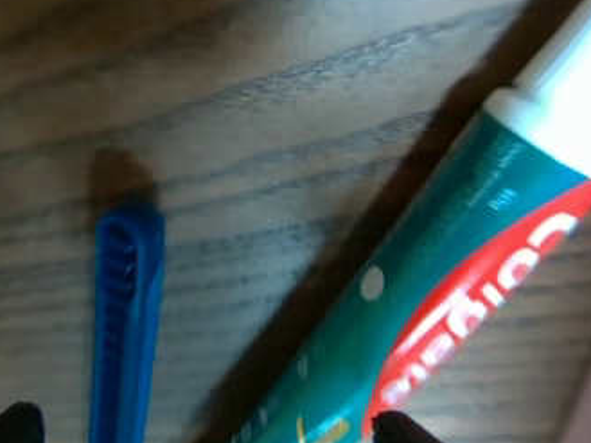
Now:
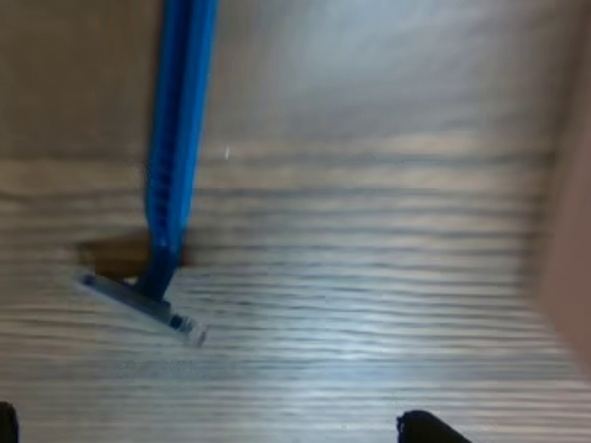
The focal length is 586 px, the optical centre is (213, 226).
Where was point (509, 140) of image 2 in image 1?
[493, 421]
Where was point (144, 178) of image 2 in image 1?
out of view
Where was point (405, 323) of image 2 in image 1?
out of view
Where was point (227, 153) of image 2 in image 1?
[175, 430]
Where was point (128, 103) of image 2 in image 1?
[59, 386]
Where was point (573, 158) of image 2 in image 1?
[565, 438]
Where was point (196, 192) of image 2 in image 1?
out of view
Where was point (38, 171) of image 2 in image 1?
out of view
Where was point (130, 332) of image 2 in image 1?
out of view
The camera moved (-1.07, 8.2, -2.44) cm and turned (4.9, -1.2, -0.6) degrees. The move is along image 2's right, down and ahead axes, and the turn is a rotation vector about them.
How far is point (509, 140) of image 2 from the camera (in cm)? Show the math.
Same point in image 1: (493, 421)
Lens distortion: small
With the camera's turn undone = (493, 421) rotated by (-4.9, 1.2, 0.6) degrees = (516, 484)
Shift in y = 484 - 140 = 344 px
Pixels from centre = 484 - 226 = 258 px
Depth = (focal length × move down - pixels from centre × move ahead) / shift = (586 × 8.2 - 258 × (-2.44)) / 344 = (4805.2 - (-629.52)) / 344 = 5434.72 / 344 = 15.8 cm
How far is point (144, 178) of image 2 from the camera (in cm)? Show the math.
Same point in image 1: out of view, so can't triangulate
Depth by eye ≈ 16.7 cm
